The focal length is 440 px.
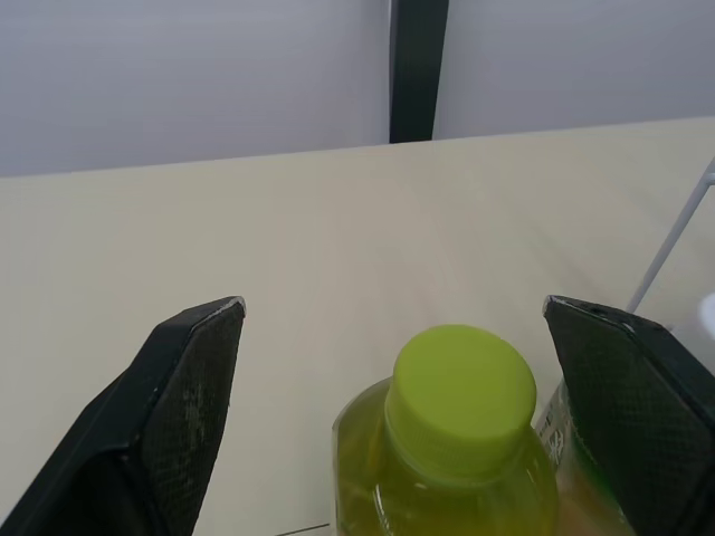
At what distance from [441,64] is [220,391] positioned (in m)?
0.628

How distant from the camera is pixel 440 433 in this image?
3.23 inches

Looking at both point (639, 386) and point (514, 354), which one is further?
point (514, 354)

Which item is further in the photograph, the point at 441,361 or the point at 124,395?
the point at 441,361

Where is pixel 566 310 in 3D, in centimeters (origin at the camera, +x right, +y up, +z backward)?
(4.5, -0.9, -9.5)

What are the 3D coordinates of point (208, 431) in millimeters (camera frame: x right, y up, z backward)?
(-26, -28, -75)

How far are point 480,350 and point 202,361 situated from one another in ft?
0.179

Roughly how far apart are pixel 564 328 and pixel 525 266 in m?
0.267

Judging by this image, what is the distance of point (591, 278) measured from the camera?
0.336m

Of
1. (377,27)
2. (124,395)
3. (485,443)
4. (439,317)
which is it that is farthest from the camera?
(377,27)

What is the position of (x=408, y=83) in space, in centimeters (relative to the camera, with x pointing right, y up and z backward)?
(6.8, 25.7, -60.6)

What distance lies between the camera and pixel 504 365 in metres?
0.089

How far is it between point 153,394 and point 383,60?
61.5 cm

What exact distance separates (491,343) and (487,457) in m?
0.022

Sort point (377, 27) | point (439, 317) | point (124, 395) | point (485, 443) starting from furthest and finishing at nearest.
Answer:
point (377, 27)
point (439, 317)
point (485, 443)
point (124, 395)

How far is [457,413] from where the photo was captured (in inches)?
3.27

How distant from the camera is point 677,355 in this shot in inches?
2.66

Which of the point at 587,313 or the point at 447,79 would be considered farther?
the point at 447,79

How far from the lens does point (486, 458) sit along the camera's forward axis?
0.084 metres

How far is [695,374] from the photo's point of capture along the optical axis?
0.209 feet

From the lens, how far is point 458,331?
94 millimetres

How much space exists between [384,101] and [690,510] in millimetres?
631

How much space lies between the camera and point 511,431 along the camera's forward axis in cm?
8.1
